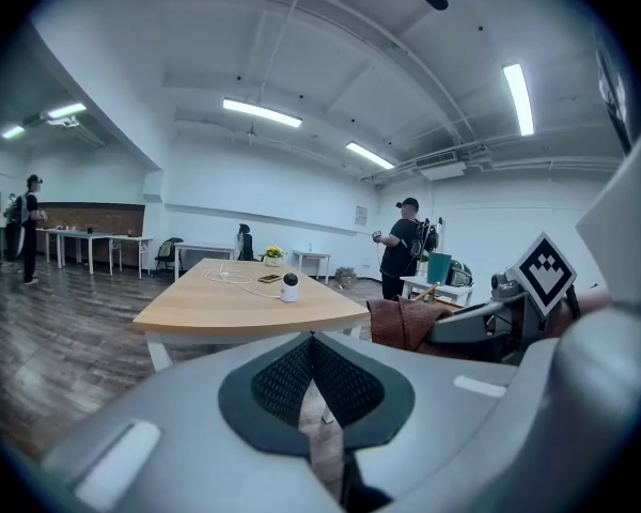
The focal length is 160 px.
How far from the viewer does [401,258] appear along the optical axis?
5.661 feet

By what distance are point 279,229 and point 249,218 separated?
0.728m

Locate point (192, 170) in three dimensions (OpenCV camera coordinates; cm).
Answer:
(-258.0, -176.1, 248.9)

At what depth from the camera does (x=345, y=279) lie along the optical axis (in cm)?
428.6

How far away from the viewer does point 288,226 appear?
377.3cm

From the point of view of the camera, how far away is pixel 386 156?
333.9 cm

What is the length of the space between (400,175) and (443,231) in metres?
2.020

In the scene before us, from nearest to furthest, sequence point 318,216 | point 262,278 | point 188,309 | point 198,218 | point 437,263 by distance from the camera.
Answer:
point 188,309 → point 262,278 → point 437,263 → point 198,218 → point 318,216

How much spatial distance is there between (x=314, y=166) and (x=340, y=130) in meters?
1.288

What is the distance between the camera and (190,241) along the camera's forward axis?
2.787 m

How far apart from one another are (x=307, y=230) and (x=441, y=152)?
136.31 inches

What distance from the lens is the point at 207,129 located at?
7.620ft

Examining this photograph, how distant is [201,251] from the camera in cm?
290.7

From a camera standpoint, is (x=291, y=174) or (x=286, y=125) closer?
(x=286, y=125)

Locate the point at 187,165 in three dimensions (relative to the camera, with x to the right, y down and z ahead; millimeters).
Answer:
(-2685, -1870, 2407)

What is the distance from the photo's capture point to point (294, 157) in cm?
349.6

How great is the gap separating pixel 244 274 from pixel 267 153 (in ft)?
11.115

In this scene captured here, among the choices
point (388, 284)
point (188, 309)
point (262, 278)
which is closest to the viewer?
point (188, 309)

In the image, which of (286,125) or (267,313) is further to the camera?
(286,125)

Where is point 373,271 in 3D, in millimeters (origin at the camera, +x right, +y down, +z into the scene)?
(1642, 482, 4896)

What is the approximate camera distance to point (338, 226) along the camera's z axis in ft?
14.242

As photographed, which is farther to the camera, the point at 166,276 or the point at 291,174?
the point at 291,174

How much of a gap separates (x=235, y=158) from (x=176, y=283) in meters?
3.408
